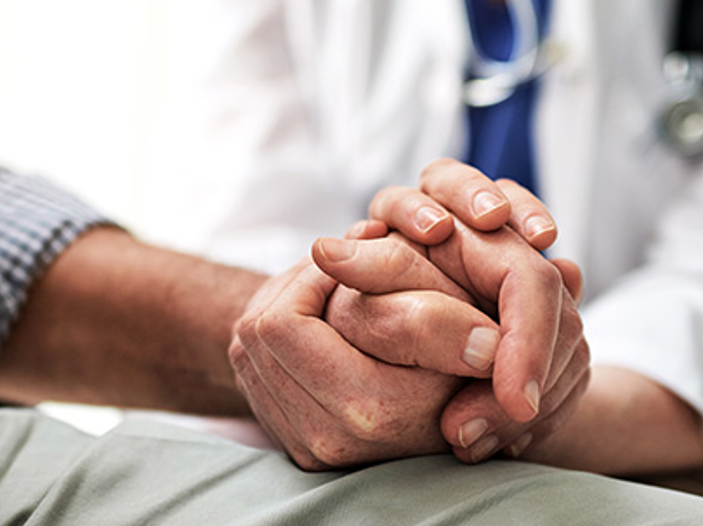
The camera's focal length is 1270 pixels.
Q: What depth does the camera see the stethoscope chest piece at? No need to be exact.
A: From the lens, the stethoscope chest piece is about 31 inches away.
